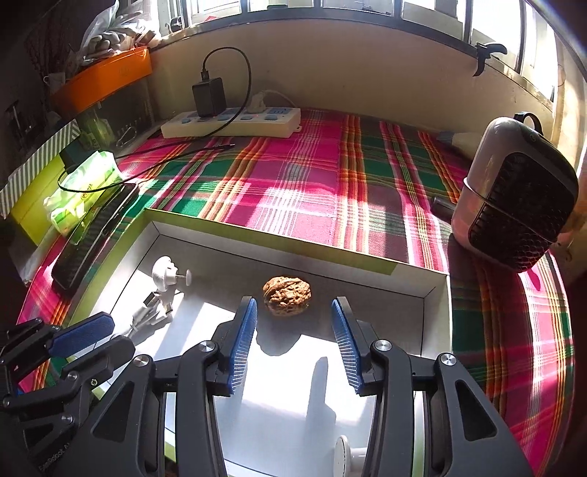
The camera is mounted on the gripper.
Compared to 0.015 meters, is the brown walnut at x=287, y=295 wider? Answer: yep
i need the depth for the brown walnut at x=287, y=295
[metres] Answer: 0.129 meters
Estimate the camera's range to the white egg-shaped plug at x=165, y=274. [metres] Answer: 0.144 meters
In three-dimensional space, how far apart are the brown walnut at x=287, y=295 and the shallow white box at x=437, y=290? [metres] Answer: 0.099 meters
How far away does the shallow white box at x=437, y=290 sit from the point where this was shot? [metres] Answer: 0.125 meters
